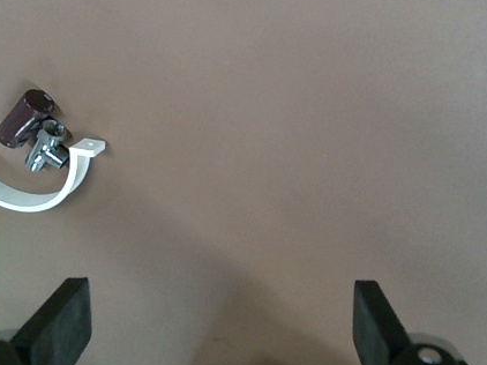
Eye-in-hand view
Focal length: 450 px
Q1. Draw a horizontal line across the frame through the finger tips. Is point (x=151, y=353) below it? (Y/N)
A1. Y

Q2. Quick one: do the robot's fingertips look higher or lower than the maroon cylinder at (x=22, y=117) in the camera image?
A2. lower

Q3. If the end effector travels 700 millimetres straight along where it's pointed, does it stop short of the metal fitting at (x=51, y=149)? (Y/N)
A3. N

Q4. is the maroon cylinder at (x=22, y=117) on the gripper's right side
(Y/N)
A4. N

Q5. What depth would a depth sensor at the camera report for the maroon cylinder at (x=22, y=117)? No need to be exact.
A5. 425 millimetres

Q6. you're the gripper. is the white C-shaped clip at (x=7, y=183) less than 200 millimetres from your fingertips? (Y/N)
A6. N

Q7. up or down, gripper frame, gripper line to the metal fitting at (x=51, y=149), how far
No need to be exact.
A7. up by 23 millimetres

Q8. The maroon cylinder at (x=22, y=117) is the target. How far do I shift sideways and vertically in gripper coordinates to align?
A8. left by 207 millimetres, then up by 56 millimetres

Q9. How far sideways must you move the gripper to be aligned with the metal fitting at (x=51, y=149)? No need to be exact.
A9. left by 188 millimetres

